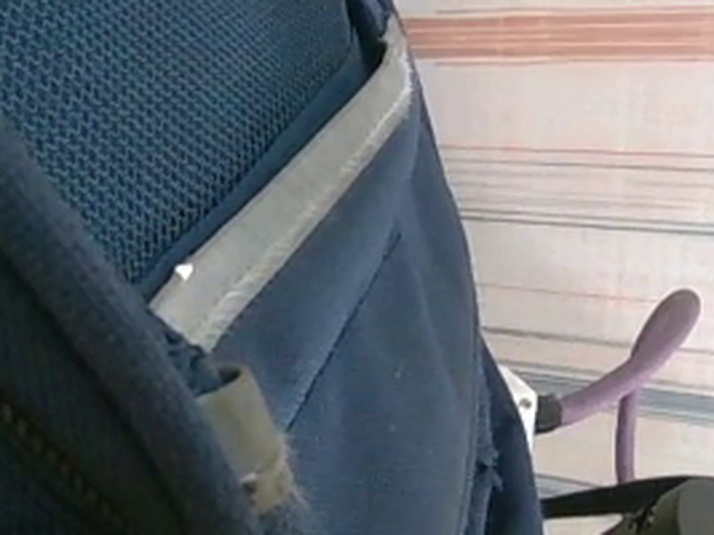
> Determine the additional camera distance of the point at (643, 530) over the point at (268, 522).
about 20.0 centimeters
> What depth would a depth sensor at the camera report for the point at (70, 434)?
about 6.8 centimeters
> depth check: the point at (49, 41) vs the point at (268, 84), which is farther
the point at (268, 84)
